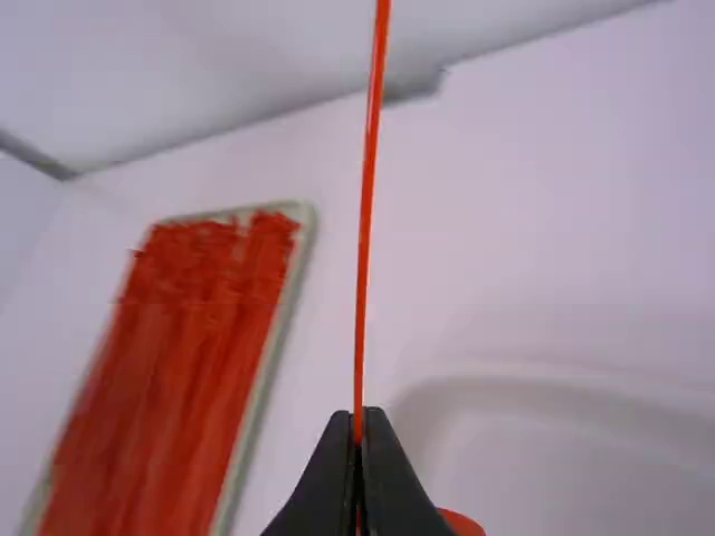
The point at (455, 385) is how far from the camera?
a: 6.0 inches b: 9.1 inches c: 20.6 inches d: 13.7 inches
b: 9.1 inches
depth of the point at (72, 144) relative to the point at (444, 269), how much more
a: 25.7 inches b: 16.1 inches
b: 16.1 inches
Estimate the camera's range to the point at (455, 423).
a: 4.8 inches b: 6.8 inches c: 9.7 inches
c: 9.7 inches
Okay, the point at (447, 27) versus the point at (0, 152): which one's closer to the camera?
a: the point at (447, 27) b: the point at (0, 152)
a: the point at (447, 27)
